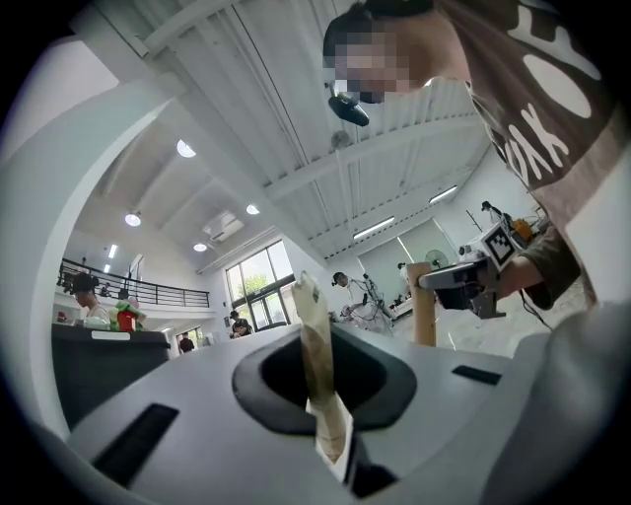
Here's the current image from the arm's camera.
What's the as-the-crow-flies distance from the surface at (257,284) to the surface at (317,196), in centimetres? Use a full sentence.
The Euclidean distance from the surface at (257,284) to the surface at (317,196) measures 497.1 cm.
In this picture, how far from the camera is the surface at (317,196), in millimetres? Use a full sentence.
The estimated depth of the surface at (317,196) from the camera is 2386 mm.
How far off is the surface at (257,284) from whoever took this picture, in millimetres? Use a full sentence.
Seen from the camera, the surface at (257,284) lies at a depth of 5982 mm.
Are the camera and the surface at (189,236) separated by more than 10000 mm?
No
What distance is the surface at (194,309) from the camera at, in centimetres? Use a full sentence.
The distance from the camera to the surface at (194,309) is 500.3 cm.
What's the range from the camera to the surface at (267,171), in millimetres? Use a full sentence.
The distance from the camera to the surface at (267,171) is 1643 mm.
